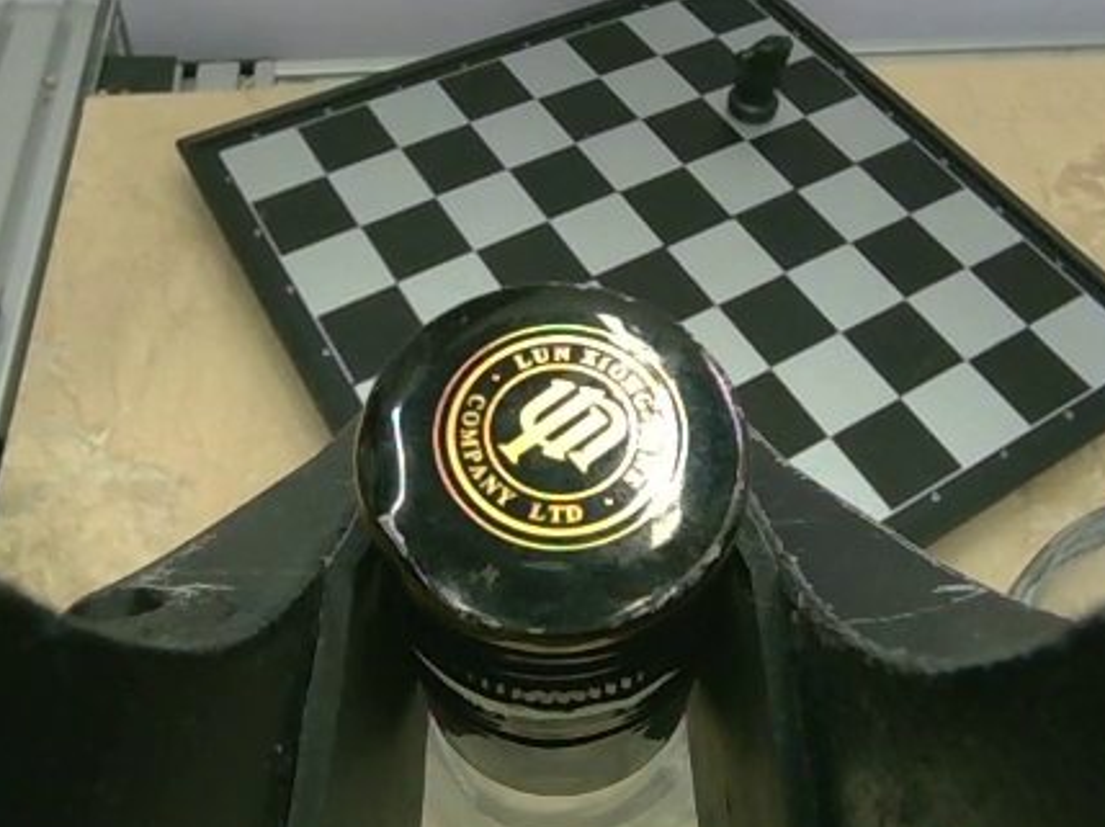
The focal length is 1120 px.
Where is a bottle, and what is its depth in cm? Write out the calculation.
Location: (549, 423)
Edges: (392, 573), (717, 573)
Apparent span = 717 - 392 = 325 px
Actual span ≈ 2.3 cm
Distance from the camera = focal length · actual span / apparent span = 1120 · 2.3 / 325 = 7.9 cm
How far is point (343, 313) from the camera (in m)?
0.439
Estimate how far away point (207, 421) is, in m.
0.426
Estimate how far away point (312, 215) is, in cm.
47.2
